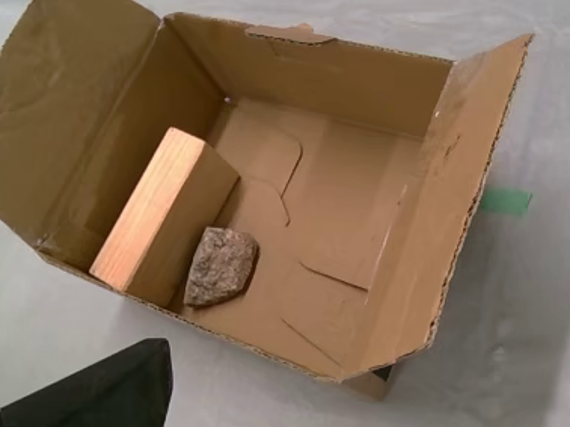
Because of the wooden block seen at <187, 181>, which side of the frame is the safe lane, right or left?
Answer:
right
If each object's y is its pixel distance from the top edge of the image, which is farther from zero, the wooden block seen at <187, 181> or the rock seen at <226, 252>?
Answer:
the rock
